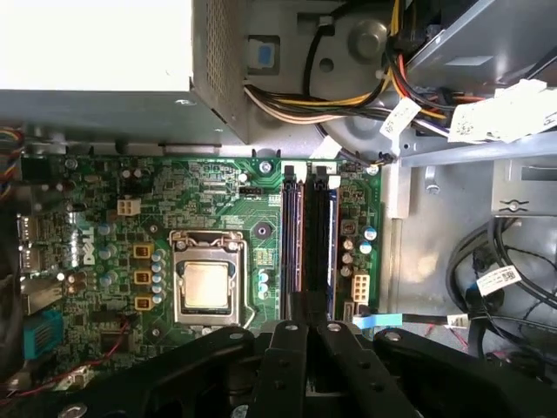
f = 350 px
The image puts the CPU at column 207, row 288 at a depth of 23.5 centimeters.
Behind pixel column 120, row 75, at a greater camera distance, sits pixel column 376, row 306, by 15.4 centimeters.
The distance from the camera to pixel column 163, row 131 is 17.7 centimeters.
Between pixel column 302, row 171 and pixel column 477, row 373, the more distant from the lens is pixel column 302, row 171.
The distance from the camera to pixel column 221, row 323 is 24.1 centimeters.
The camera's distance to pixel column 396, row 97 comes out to 23.3 centimeters.
